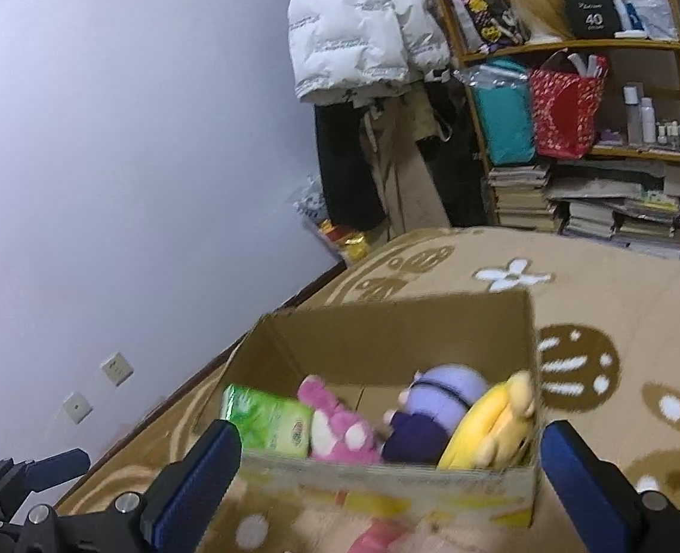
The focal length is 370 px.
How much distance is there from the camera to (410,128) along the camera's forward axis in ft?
3.700

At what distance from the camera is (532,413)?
0.180m

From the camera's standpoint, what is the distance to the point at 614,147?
788 millimetres

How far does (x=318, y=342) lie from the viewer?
0.348 meters

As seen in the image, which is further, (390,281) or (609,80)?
(609,80)

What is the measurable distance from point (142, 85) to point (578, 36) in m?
1.292

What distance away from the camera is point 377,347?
32.6cm

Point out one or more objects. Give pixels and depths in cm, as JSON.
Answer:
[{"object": "cardboard box", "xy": [393, 484], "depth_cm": 18.0}, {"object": "wooden shelf", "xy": [641, 154], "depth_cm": 71.7}, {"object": "purple plush", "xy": [440, 400], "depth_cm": 25.8}, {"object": "yellow plush", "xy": [488, 424], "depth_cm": 18.5}, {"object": "green tissue pack", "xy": [267, 421], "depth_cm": 26.9}]

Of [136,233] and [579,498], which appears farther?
[136,233]

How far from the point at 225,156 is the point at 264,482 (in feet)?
3.725

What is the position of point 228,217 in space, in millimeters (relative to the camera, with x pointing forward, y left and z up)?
(1222, 386, 205)

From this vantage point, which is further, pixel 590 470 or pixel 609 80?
pixel 609 80

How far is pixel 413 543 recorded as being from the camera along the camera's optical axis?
19.2 centimetres

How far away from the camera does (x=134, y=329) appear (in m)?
1.069

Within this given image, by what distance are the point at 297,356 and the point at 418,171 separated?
0.951 metres

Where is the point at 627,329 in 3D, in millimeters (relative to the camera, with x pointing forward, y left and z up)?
(293, -294, -48)

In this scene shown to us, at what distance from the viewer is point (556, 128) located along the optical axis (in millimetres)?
818

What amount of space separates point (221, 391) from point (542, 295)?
1.184 ft
